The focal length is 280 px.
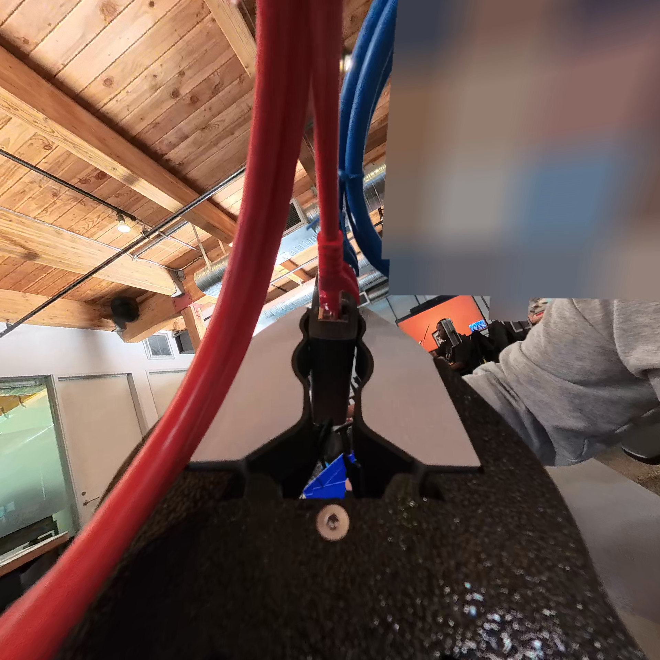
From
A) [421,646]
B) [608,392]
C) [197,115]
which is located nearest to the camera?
[421,646]

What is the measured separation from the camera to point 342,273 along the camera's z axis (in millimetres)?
95

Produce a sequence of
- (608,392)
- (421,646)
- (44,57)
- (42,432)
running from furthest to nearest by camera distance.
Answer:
(42,432) → (44,57) → (608,392) → (421,646)

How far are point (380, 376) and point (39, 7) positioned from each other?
2745mm

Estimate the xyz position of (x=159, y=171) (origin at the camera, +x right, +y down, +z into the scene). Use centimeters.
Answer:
(-151.0, -141.0, 245.5)

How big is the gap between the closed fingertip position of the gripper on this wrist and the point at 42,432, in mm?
4480

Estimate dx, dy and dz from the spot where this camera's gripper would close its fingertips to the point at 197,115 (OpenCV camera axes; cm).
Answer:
(-108.7, -175.5, 213.2)

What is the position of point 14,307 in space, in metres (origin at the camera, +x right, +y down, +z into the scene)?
(-3.581, -0.252, 3.148)

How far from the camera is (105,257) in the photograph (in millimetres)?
3073

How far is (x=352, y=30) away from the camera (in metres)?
2.157

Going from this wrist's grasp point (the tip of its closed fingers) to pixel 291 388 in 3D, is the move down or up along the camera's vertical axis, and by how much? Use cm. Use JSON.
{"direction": "down", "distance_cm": 2.7}

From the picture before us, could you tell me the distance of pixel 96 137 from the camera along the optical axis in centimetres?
192.1

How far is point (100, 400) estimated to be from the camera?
12.125ft

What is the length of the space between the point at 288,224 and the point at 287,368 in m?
2.976

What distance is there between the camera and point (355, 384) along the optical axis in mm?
137

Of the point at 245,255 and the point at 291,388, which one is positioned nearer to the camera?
the point at 245,255

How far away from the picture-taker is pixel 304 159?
2.650 meters

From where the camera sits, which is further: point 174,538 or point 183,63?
point 183,63

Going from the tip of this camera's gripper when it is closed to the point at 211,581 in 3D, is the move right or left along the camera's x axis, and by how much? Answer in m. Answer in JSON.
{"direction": "left", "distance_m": 0.019}

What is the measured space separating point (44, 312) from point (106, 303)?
0.785 metres

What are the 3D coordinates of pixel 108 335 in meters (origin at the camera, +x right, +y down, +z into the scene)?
(-3.292, 0.079, 4.121)

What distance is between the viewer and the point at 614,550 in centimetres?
30.0

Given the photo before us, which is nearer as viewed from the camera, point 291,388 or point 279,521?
point 279,521

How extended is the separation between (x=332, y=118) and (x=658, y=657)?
409 mm

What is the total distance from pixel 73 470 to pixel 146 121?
3609 mm

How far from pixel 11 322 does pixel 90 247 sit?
1.281m

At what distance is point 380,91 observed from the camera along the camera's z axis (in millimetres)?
83
